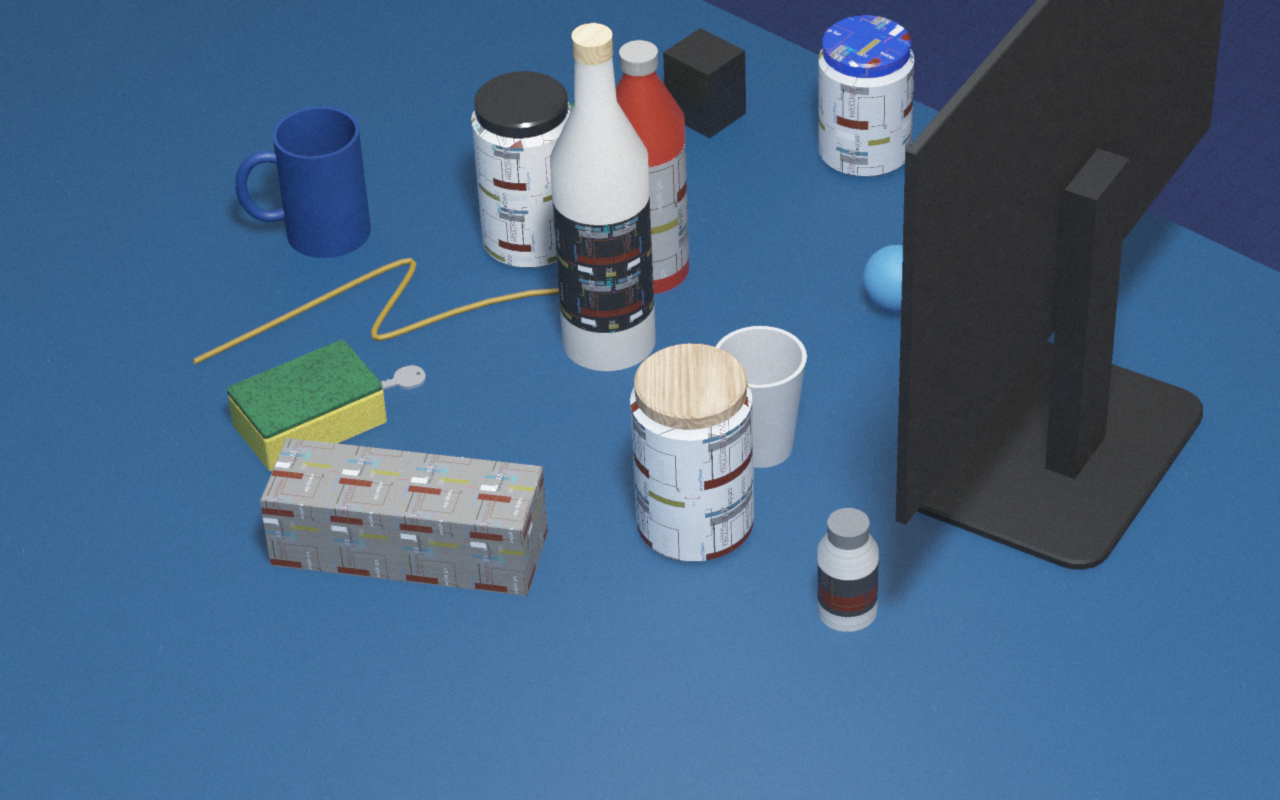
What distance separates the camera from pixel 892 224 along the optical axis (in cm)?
262.2

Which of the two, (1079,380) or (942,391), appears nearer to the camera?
(942,391)

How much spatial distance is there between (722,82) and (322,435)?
516mm

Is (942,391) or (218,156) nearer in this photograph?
(942,391)

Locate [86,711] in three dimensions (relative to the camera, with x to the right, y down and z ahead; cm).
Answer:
(-39.9, 22.4, 223.8)

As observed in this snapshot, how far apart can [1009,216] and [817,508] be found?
13.59 inches

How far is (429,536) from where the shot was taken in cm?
228.6

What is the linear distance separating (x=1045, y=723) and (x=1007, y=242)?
13.57 inches

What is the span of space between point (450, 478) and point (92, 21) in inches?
31.60

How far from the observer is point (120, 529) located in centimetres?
237.8

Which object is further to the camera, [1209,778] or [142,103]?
[142,103]

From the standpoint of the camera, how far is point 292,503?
2.293m

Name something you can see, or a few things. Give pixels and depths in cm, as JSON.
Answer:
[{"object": "bottle", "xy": [847, 572], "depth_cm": 222.9}, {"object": "monitor", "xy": [1039, 265], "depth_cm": 220.9}]

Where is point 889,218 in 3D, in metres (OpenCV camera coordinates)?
(0.211, -0.154, 2.628)

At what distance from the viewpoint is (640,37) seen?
9.311 ft

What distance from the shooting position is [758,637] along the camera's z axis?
89.33 inches

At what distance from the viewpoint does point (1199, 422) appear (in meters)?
2.417

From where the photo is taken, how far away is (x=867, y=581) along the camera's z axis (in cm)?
224.2
